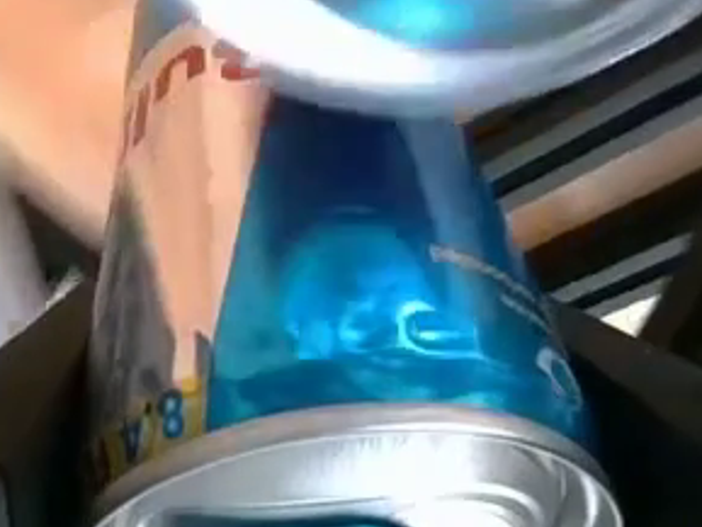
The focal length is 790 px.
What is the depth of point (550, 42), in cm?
6.8
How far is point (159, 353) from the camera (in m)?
0.069
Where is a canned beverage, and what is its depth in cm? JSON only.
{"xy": [341, 445], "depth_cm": 6.1}
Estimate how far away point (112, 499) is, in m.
0.066
